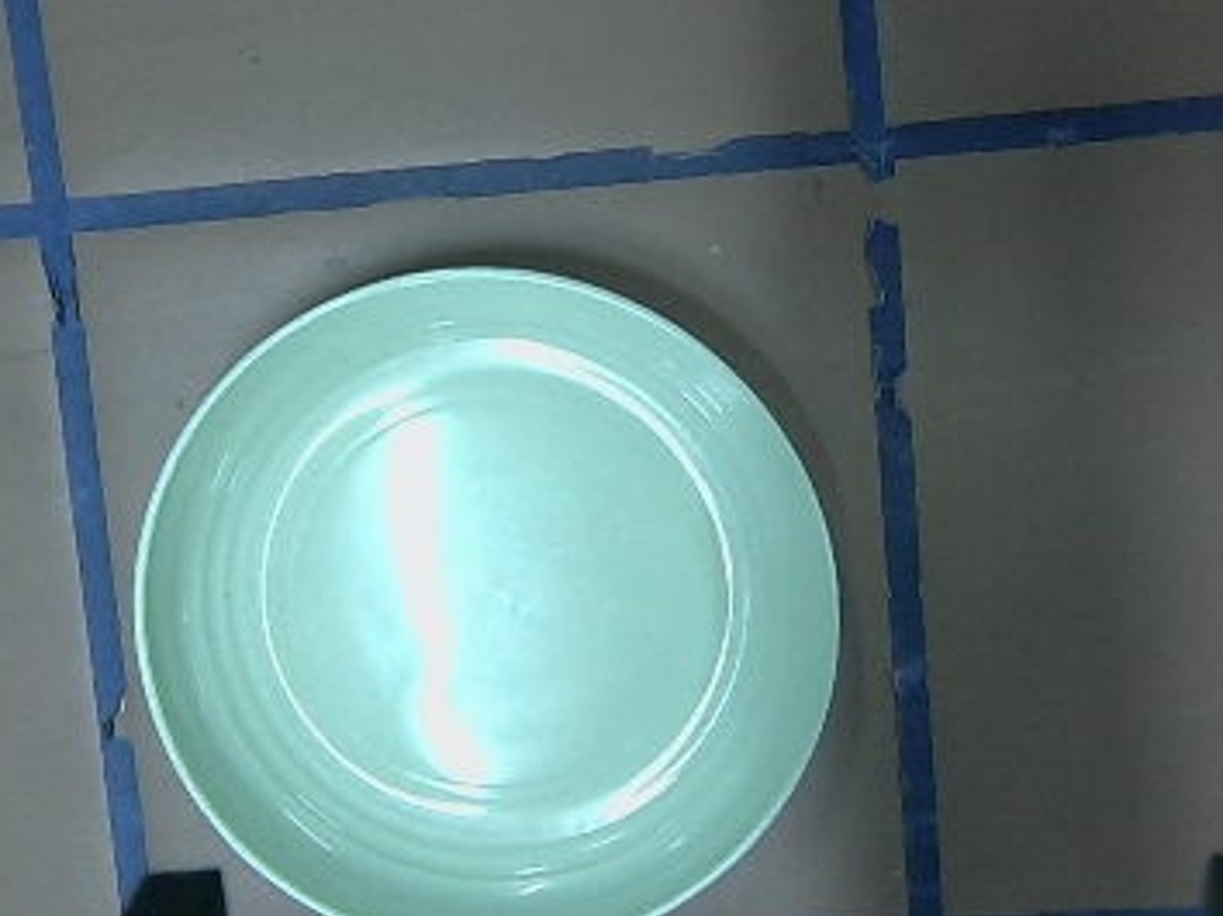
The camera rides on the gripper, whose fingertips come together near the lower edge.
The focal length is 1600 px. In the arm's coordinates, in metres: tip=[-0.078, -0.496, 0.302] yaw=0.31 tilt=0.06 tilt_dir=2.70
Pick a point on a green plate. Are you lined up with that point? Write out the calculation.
Green plate: pixel (492, 606)
Where the gripper would land: (673, 442)
Gap right in the image ≈ -0.054 m
Gap up in the image ≈ -0.049 m
Image right, in the arm's axes = (cos(yaw), sin(yaw)) = (cos(0.31), sin(0.31)) = (0.952, 0.305)
Image up, in the arm's axes = (-sin(yaw), cos(yaw)) = (-0.305, 0.952)
Move = gap right × image right + gap up × image up = -0.054 × (0.952, 0.305) + (-0.049) × (-0.305, 0.952) = (-0.036, -0.063) m
New position = tip + move = (-0.078, -0.496) + (-0.036, -0.063) = (-0.114, -0.559) m
Length of the move = √((-0.036)² + (-0.063)²) = 0.073 m
Lined up (within 0.02 m)? 0.073 ≥ 0.02, so no
